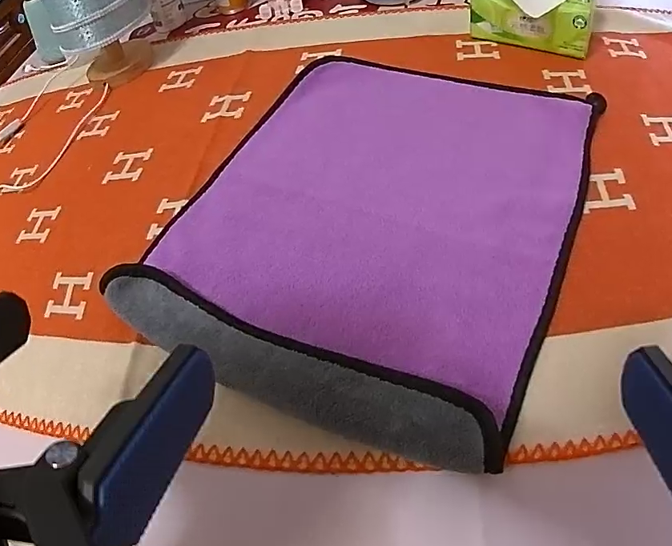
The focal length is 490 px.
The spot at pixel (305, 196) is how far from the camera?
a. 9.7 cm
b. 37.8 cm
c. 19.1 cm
b
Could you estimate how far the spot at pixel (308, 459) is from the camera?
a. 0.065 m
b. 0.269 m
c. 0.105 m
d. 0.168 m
b
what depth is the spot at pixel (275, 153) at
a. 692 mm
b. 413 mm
b
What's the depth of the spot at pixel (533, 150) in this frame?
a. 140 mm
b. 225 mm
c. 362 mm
c
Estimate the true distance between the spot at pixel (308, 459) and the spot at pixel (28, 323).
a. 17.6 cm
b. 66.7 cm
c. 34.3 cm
a
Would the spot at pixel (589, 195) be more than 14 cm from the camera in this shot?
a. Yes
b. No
a
